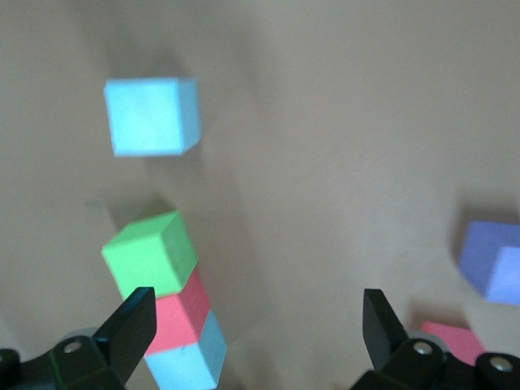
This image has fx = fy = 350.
If fog creeps into the image from the top edge, which of the light blue block at column 192, row 366 or the green cube at column 152, row 253 is swallowed first?
the green cube
Where, left or right, would the green cube at column 152, row 253 be in a left-right mirrored copy of the picture?
right
Would the left arm have the shorter reach to the green cube at column 152, row 253, if arms stood at the photo's left and right edges?
yes
Scanning the photo from top to bottom, do you reach the green cube at column 152, row 253 after the light blue block at column 192, row 366?
no
